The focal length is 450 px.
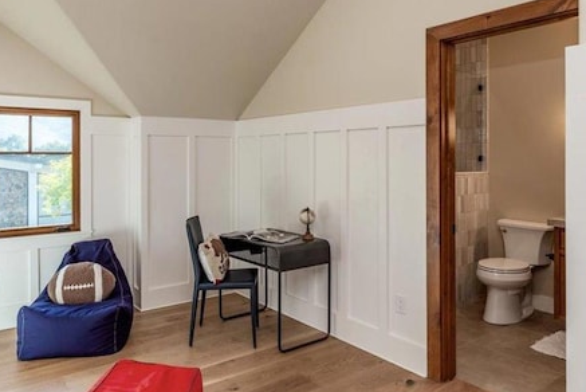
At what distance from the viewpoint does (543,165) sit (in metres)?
4.18

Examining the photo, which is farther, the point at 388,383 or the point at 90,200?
the point at 90,200

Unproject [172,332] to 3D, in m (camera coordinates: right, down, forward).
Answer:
(-0.95, 1.06, 3.52)

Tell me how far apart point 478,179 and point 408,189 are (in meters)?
1.62

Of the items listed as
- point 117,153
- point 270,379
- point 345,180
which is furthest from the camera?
point 117,153

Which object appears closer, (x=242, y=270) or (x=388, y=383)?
(x=388, y=383)

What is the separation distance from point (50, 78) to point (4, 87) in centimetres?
37

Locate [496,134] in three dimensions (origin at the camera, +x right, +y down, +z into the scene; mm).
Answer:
(1850, -570, 4385)

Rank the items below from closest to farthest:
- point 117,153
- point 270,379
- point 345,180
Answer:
point 270,379 < point 345,180 < point 117,153

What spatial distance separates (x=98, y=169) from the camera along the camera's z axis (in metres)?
3.91

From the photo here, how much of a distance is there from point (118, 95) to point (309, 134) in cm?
165

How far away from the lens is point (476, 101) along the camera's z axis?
4.32 metres

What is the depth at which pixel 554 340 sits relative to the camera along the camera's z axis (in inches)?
139

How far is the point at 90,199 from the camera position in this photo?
12.7 feet

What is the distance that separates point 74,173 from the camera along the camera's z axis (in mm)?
3783

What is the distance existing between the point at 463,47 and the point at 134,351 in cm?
374

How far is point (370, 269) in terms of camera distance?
328 cm

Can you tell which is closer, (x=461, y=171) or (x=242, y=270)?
(x=242, y=270)

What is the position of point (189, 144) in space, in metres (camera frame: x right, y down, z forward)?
(-0.99, -0.49, 4.21)

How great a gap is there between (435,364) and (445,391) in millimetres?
153

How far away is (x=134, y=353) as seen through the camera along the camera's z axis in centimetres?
310

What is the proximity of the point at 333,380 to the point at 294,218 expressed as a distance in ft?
4.59

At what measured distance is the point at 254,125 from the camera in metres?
4.28
